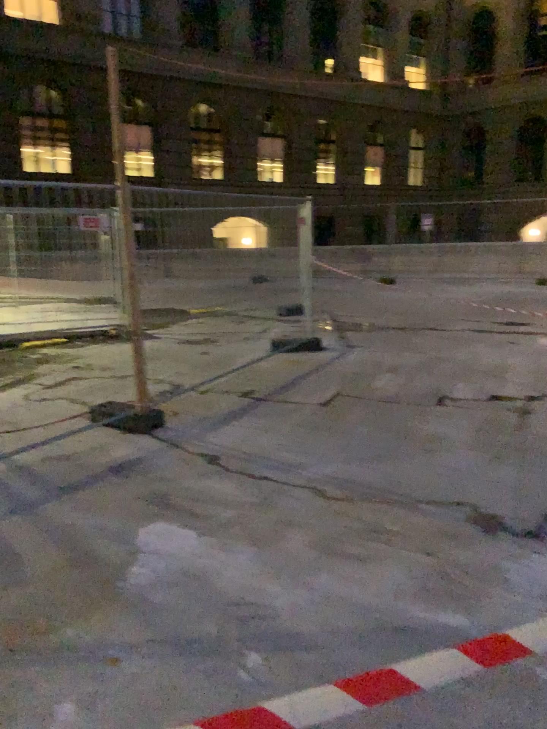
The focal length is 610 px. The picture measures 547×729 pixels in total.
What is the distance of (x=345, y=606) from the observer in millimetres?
2596

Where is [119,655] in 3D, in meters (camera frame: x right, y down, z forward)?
(-0.59, 1.15, 2.34)

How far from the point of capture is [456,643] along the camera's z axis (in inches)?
92.0

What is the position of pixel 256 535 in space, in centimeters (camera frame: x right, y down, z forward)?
(-9, 96, 324)

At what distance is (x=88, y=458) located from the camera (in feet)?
14.2

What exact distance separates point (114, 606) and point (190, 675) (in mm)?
586

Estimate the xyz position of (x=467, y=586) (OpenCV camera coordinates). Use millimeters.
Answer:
(871, 1029, 2703)

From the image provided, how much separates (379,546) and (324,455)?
4.24 ft

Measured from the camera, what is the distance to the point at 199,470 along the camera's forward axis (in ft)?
13.6

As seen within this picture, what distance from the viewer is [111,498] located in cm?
372

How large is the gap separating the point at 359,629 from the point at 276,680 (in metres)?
0.42

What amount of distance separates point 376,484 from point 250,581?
1.31m

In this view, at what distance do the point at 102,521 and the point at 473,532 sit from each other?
2.03 metres

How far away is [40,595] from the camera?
9.02 feet

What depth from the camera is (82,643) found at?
7.92ft

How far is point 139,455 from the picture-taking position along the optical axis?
437 cm

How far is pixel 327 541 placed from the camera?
3162 millimetres
